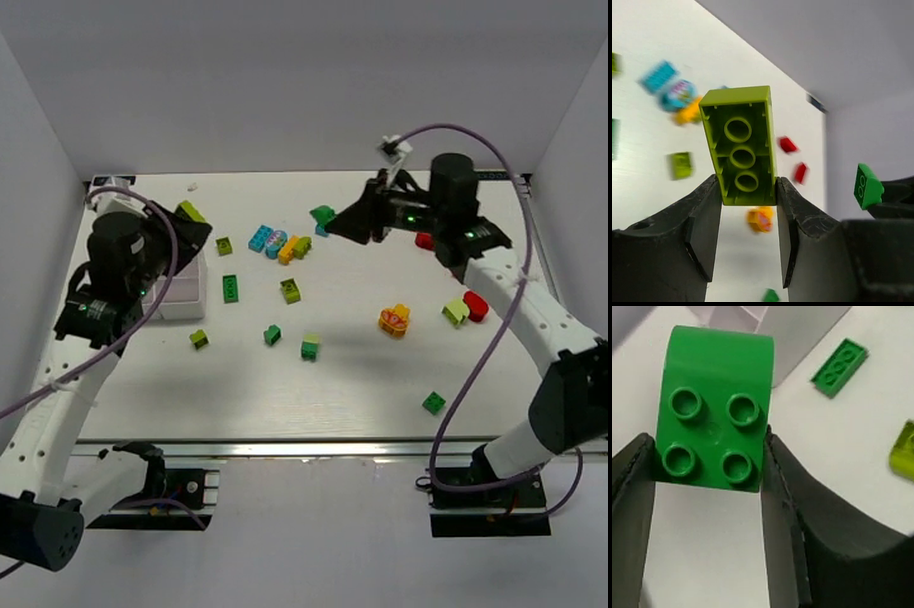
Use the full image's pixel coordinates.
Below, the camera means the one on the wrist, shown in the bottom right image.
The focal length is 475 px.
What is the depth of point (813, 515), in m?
0.08
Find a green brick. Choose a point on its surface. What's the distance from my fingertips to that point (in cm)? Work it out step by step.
Where the fingertips would meet: at (709, 444), depth ≈ 14.9 cm
Green brick: at (715, 406), depth ≈ 13.6 cm
Forward = object depth - fingertip depth = 13.6 - 14.9 = -1.3 cm
Right of the fingertips ≈ 0.2 cm
Down from the fingertips ≈ -1.2 cm
Total distance = sqrt(forward^2 + right^2 + down^2) = sqrt((-1.3)^2 + 0.2^2 + (-1.2)^2) = 1.8 cm
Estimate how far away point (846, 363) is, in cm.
51.9
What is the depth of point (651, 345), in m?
0.78
